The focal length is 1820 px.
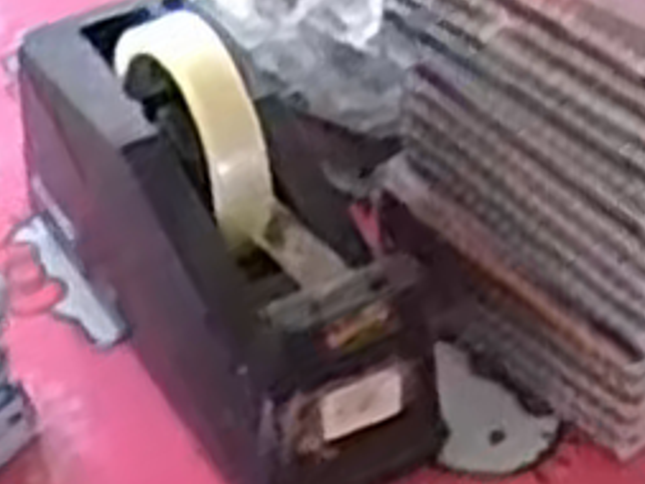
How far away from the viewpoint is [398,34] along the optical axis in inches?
25.88

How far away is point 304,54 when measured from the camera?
69.9 cm

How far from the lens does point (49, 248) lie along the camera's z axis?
73.3cm

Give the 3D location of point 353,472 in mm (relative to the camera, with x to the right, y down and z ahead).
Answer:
(10, 80, 637)

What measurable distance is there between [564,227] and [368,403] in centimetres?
9.1

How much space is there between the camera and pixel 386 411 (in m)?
0.628

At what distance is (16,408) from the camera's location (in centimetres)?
64.8

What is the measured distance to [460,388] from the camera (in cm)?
69.6

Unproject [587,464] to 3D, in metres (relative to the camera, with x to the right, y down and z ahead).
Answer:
(0.095, 0.080, 0.667)

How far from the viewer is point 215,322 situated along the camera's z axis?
0.641 m

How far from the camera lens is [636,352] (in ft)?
2.082

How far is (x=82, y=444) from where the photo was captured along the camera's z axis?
66.1 centimetres

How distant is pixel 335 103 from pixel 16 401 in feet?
0.542

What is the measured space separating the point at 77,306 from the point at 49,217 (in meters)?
0.045

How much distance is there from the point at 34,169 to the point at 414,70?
0.167 m

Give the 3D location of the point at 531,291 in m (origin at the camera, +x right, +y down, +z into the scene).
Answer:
(0.075, 0.018, 0.665)
